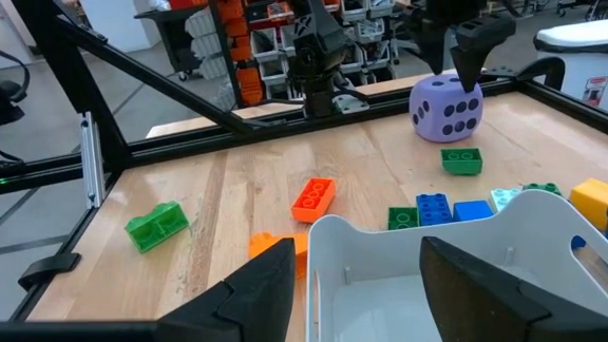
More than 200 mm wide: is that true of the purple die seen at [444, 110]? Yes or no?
No

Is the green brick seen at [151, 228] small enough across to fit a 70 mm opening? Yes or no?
Yes

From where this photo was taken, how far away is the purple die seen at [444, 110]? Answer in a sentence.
In camera coordinates, the purple die seen at [444, 110] has a depth of 464 mm.

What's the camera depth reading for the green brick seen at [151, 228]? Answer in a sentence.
Relative to the camera, the green brick seen at [151, 228] sits at a depth of 397 mm.

